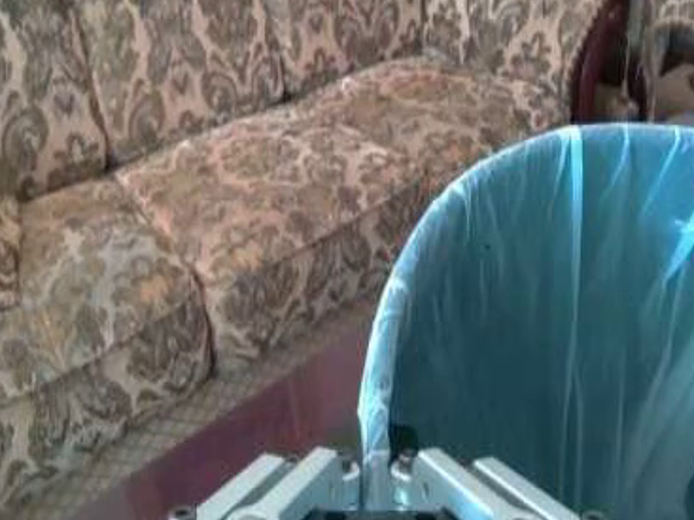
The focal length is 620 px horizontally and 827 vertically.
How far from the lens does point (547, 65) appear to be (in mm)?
1752

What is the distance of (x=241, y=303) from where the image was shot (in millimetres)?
1227

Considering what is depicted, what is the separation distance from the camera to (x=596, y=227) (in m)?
0.270

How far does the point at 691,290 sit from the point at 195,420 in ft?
3.570

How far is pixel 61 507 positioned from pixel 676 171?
113.3cm

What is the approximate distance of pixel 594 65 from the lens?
1.770m

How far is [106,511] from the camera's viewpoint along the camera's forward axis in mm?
723

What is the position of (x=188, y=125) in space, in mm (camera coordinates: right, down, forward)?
(-448, -285, 1715)

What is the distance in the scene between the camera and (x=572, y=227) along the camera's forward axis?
0.269 metres

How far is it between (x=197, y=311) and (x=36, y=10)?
763mm

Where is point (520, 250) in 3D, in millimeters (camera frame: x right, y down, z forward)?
(75, -3, 267)

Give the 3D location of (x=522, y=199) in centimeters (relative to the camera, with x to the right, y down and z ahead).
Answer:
(7.4, -2.0, 26.2)

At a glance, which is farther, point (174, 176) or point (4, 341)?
point (174, 176)

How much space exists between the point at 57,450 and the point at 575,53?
1.463 meters

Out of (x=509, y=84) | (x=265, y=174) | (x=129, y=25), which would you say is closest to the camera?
(x=265, y=174)

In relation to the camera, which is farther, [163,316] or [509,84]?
[509,84]

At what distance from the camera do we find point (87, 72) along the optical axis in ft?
5.154

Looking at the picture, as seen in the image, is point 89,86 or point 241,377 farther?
point 89,86

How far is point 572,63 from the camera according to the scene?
1.700m

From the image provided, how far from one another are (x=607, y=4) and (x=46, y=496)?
1.651 metres

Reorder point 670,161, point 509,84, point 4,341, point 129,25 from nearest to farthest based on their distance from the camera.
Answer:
point 670,161 < point 4,341 < point 129,25 < point 509,84

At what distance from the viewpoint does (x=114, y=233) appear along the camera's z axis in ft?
4.318

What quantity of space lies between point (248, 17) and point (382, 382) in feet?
5.615
